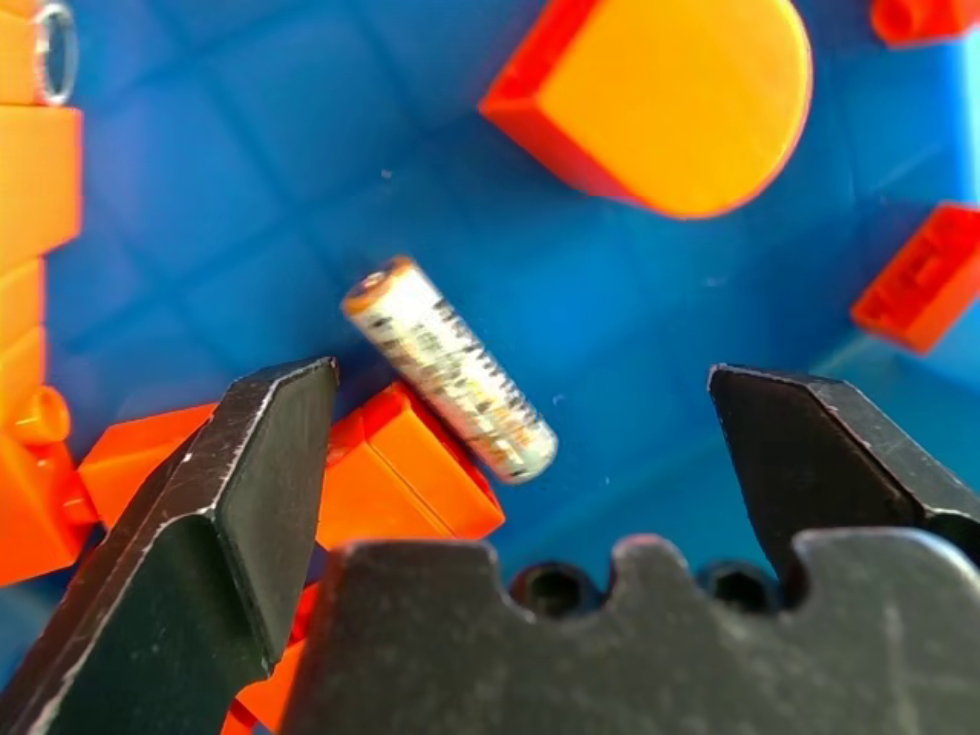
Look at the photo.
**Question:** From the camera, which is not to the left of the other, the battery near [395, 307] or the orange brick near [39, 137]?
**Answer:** the battery

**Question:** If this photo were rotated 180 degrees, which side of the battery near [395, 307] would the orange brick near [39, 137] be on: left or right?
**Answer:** right

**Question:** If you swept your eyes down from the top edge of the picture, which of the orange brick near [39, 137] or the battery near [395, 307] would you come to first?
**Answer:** the orange brick

